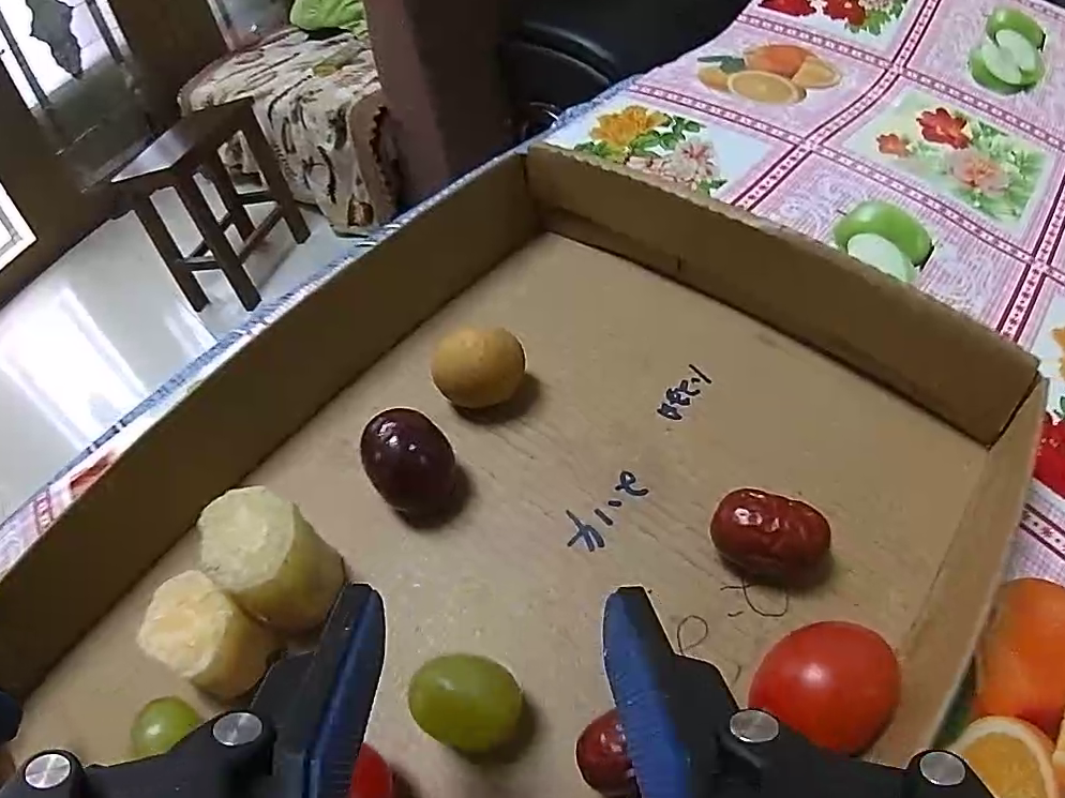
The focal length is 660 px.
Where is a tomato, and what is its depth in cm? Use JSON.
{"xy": [831, 679], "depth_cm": 11.4}
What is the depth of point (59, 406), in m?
1.707
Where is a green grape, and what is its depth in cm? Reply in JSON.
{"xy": [468, 704], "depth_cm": 13.3}
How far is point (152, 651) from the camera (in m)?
0.150
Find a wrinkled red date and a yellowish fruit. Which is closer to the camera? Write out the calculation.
Wrinkled red date: pixel (778, 539), depth ≈ 14.6 cm
Yellowish fruit: pixel (474, 365), depth ≈ 19.4 cm
Depths: 14.6 < 19.4
Closer: wrinkled red date
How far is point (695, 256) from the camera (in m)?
0.215
